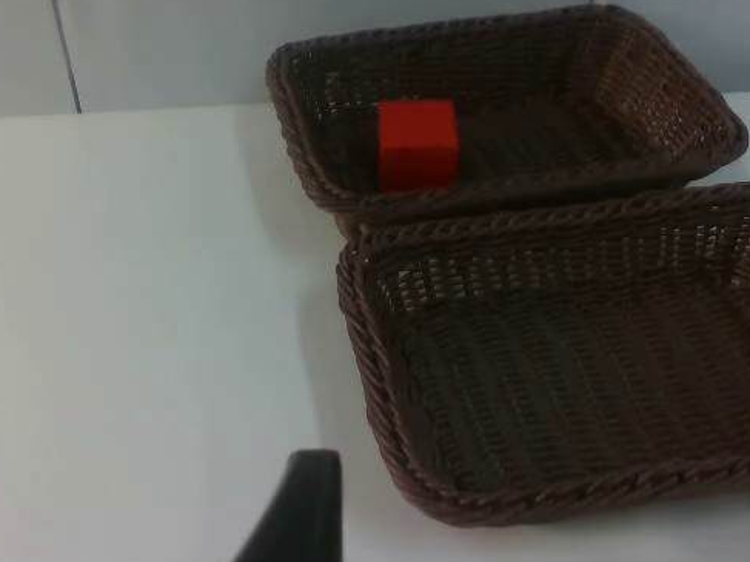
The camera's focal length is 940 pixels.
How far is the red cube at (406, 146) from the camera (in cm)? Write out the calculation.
Actual span ~ 5.0 cm
Edge pixels: (379, 146), (458, 146)
Span in the image = 458 - 379 = 79 px
Depth = focal length * actual span / span in the image = 940 * 5.0 / 79 = 59.5 cm
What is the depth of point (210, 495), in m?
0.494
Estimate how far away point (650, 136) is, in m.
0.680
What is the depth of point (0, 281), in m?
0.606
